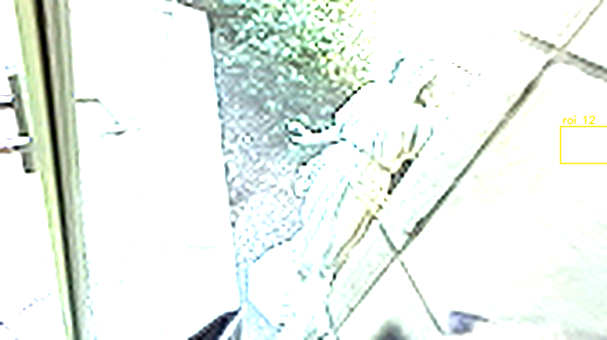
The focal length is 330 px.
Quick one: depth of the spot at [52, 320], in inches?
Estimated at 47.0 in.
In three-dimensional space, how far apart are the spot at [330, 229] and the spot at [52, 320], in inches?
Straight line: 42.2 in.
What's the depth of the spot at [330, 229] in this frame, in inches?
45.8 in, roughly.
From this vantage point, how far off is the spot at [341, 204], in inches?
Roughly 43.7 in.
